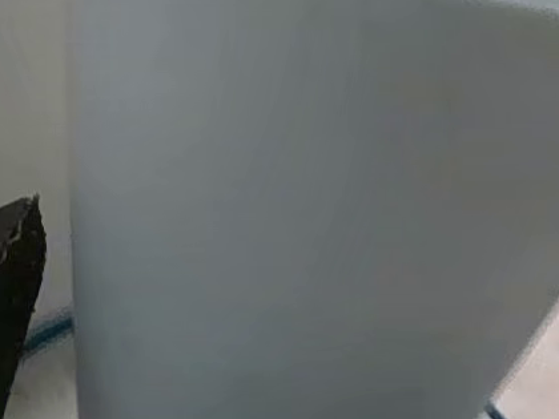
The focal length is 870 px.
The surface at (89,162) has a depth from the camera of 0.096 m.
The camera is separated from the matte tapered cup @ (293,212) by 0.083 m.
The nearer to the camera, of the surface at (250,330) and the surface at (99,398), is the surface at (250,330).
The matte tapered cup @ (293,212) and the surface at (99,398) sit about 0.052 m from each other.
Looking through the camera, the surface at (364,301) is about 0.089 m away.
